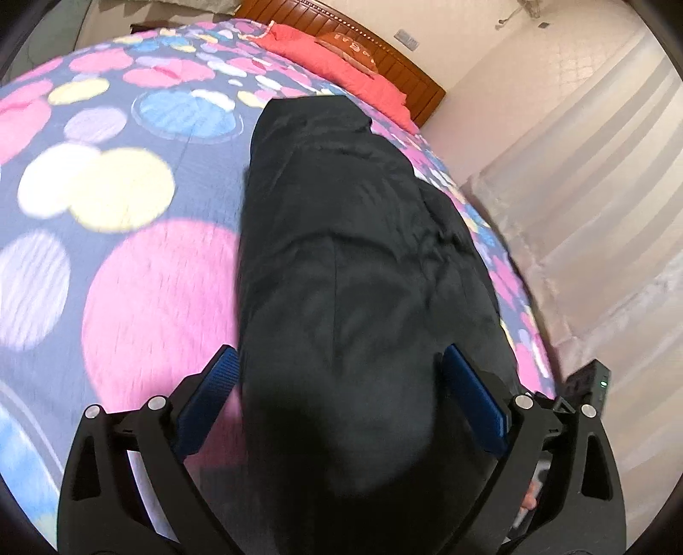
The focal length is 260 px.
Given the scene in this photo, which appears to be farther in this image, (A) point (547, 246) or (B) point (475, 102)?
(B) point (475, 102)

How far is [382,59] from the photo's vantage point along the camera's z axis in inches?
46.38

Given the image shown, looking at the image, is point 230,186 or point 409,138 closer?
point 230,186

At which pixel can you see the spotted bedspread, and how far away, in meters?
[141, 294], 0.122 meters

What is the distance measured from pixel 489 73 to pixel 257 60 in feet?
4.68

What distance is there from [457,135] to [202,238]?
1504 mm

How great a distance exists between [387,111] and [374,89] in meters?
0.14

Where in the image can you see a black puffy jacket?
(354, 265)

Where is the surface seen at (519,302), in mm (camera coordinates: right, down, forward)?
(518, 77, 641)

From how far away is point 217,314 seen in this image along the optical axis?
153 millimetres

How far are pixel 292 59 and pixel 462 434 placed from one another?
1.27 meters

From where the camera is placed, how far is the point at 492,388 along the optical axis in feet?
0.25

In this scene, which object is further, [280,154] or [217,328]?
[280,154]

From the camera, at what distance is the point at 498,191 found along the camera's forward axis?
873 millimetres

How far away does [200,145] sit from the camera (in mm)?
219

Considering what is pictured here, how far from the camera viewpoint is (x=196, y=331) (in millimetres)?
136

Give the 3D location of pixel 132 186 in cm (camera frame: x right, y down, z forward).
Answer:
(-16.3, -7.0, 14.5)

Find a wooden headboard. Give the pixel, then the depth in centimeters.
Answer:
[384, 56], 116.4 centimeters

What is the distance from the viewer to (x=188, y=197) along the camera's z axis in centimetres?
18.0

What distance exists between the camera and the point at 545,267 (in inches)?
26.20
